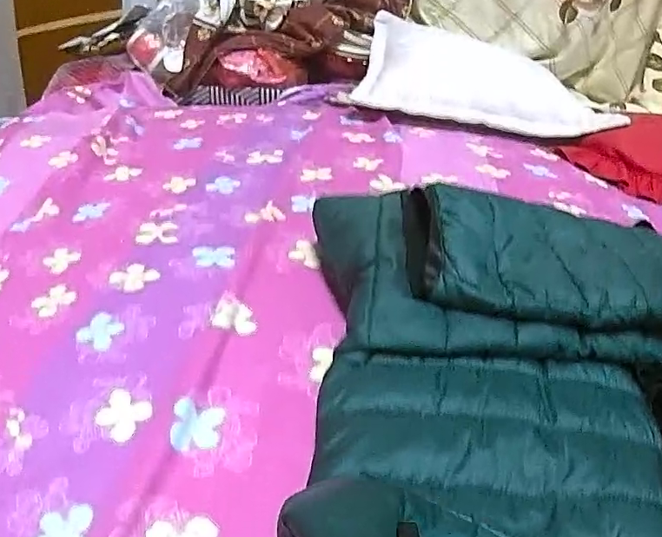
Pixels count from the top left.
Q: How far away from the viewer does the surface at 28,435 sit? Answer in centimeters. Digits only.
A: 29.3
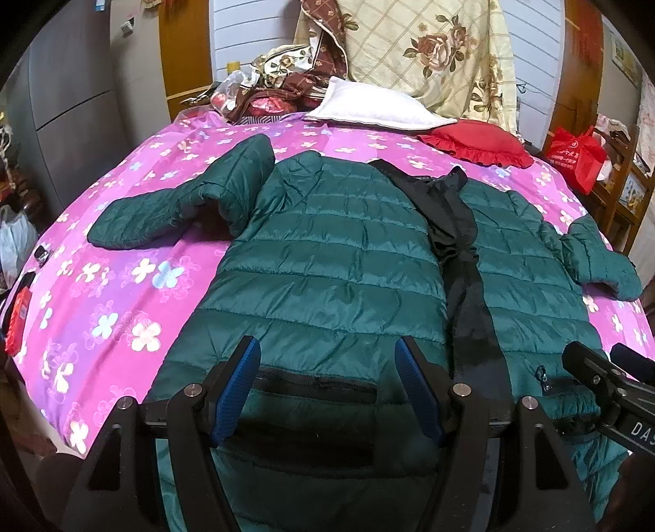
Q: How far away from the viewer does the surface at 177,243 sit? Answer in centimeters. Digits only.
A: 27.4
